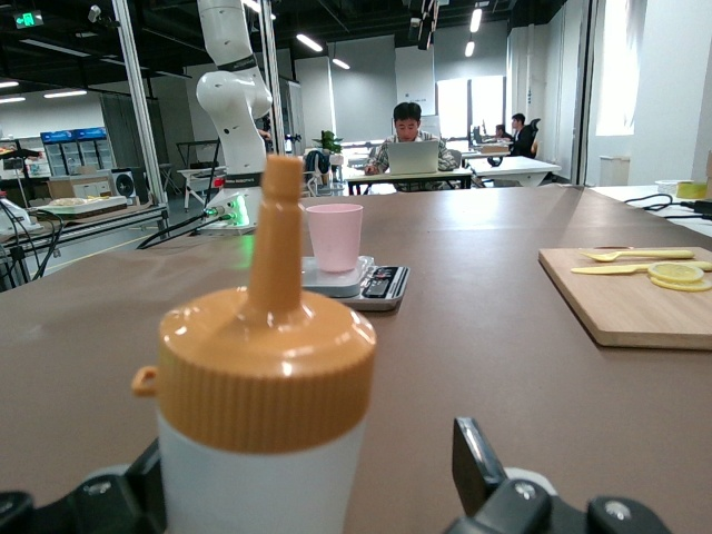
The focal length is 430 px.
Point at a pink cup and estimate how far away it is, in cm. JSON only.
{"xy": [335, 223], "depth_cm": 54.9}
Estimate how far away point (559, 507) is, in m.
0.103
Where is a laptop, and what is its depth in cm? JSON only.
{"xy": [408, 158], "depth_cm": 275.9}
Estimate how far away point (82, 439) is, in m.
0.321
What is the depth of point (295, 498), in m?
0.092
